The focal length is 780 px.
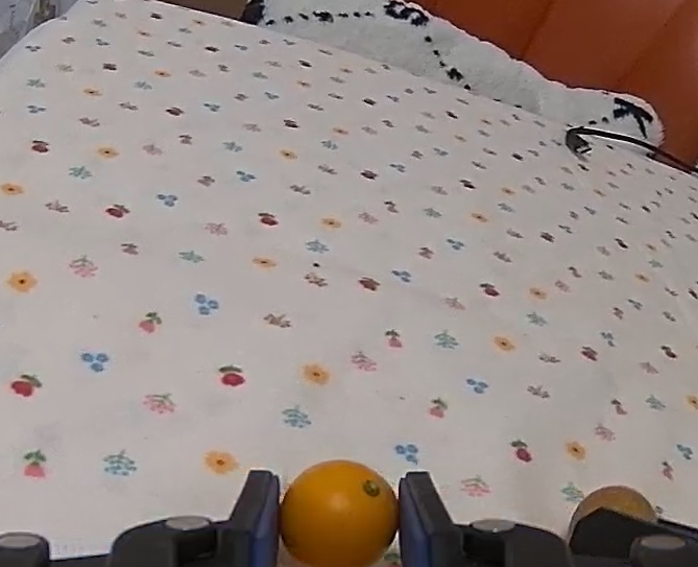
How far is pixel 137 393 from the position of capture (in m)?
0.195

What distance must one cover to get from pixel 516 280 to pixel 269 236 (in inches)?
4.16

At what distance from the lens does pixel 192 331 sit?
0.221 metres

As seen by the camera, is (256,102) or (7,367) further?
(256,102)

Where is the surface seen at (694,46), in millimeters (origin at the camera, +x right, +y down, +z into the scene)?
(399, -276, 809)

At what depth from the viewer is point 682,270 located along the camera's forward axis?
39.1cm

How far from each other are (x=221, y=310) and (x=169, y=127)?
0.377 ft

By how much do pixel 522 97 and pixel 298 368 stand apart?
2.187 ft

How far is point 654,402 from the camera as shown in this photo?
28.0 cm

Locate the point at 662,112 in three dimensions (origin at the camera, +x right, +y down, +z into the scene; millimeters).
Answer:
(357, -197, 825)

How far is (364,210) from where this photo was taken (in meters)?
0.315

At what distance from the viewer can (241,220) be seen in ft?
0.912

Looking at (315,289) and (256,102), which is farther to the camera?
(256,102)

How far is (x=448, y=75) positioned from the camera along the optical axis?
0.798m

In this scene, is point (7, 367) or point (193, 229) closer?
point (7, 367)

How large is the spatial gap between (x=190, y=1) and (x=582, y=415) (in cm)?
143.8

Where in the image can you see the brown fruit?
[611, 504]

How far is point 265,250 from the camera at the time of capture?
10.46 inches
